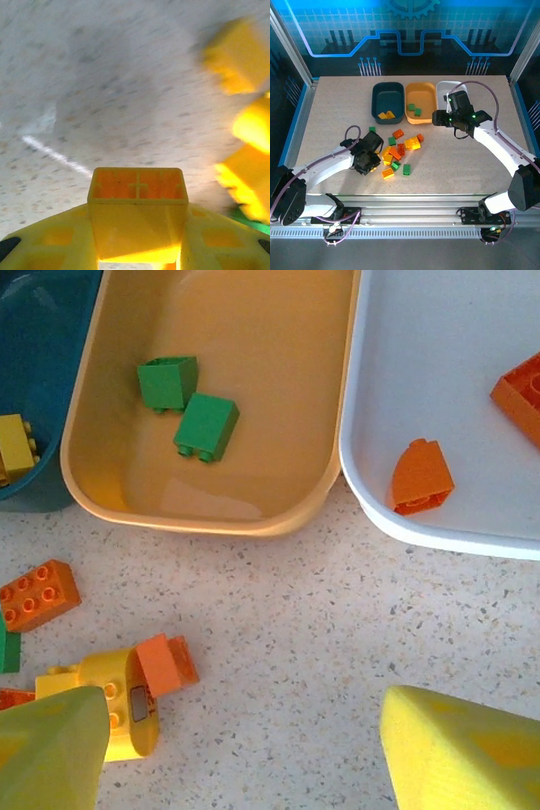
**The white tray at (x=460, y=349) closer than 62 cm to the fingertips? Answer yes or no.**
yes

**what in-plane offset gets the end effector aligned with the orange-yellow tray at (x=246, y=328) in the wrist cam view
Give it in centimetres.**
right: 0.5 cm / up: 7.3 cm

**If the hand keeps moving straight where it points, how far until the fingertips are level with the orange-yellow tray at (x=246, y=328), in centimetres?**
28.7 cm

